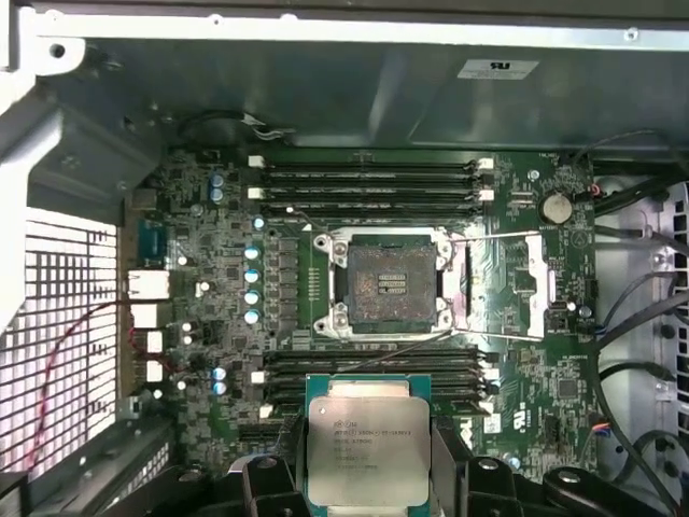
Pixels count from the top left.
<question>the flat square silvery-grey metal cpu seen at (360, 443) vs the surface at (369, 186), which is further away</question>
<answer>surface at (369, 186)</answer>
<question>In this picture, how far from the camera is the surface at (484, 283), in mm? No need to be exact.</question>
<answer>290</answer>
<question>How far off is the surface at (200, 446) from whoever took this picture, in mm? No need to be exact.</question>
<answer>278</answer>
